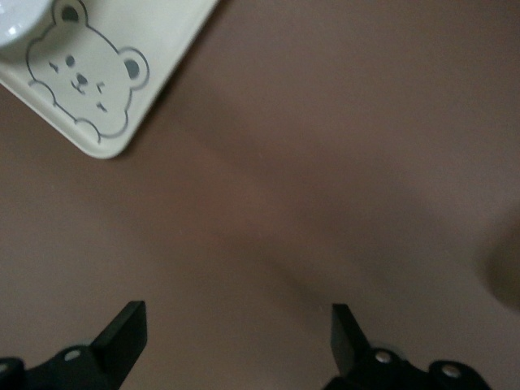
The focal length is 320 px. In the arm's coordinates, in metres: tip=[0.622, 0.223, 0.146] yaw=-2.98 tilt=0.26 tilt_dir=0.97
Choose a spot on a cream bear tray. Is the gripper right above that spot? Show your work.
Cream bear tray: at (91, 69)
Where the gripper would land: (277, 211)
Offset right in the image ≈ -0.175 m
Offset up in the image ≈ 0.133 m
Image right, in the arm's axes = (cos(yaw), sin(yaw)) = (cos(-2.98), sin(-2.98)) = (-0.987, -0.161)
Image up, in the arm's axes = (-sin(yaw), cos(yaw)) = (0.161, -0.987)
Move = offset right × image right + offset up × image up = -0.175 × (-0.987, -0.161) + 0.133 × (0.161, -0.987) = (0.194, -0.103) m
New position = tip + move = (0.622, 0.223) + (0.194, -0.103) = (0.816, 0.120) m
Distance to move = √(0.194² + (-0.103)²) = 0.220 m
Lined up (within 0.02 m)? 0.220 ≥ 0.02, so no
